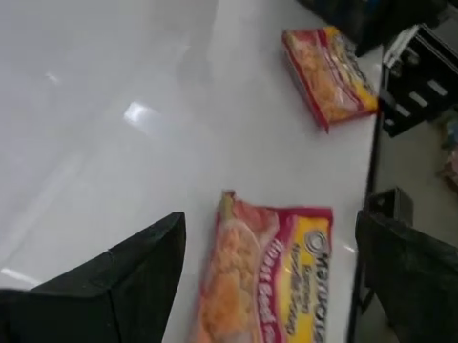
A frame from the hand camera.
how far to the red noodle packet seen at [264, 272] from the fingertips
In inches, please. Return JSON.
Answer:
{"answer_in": 5.2}
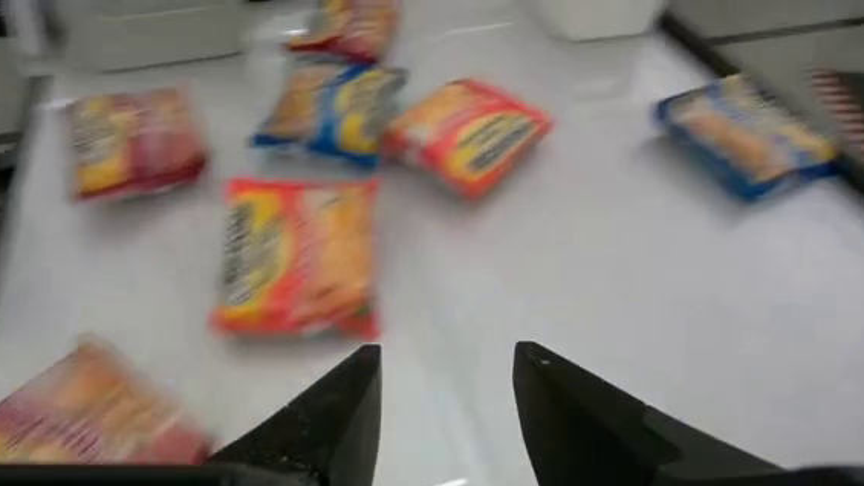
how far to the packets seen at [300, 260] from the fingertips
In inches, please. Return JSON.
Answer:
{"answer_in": 10.3}
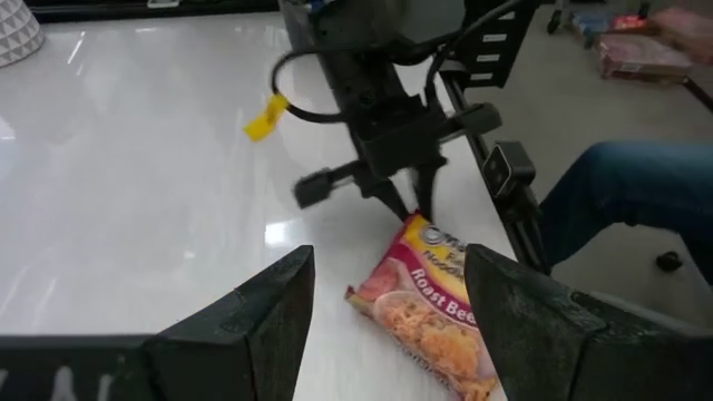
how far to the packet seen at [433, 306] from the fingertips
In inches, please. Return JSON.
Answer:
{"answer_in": 6.8}
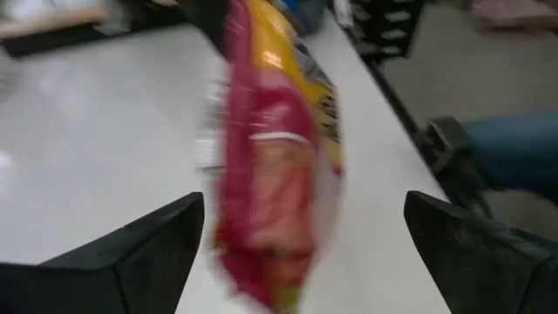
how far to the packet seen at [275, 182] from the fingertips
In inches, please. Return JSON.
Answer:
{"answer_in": 1.2}
